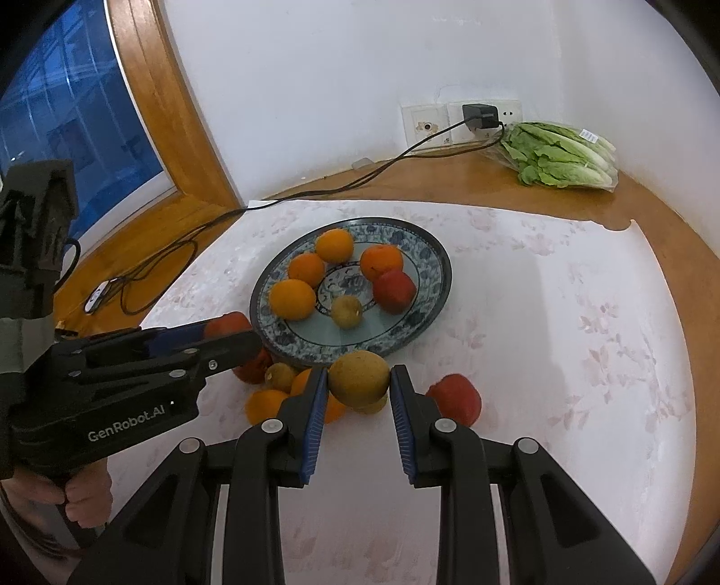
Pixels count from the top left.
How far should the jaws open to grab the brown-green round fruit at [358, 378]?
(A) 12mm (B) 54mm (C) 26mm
(C) 26mm
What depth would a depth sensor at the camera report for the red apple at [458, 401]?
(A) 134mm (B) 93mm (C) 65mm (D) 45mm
(A) 134mm
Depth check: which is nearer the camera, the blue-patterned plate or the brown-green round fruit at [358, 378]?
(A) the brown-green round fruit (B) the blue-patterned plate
(A) the brown-green round fruit
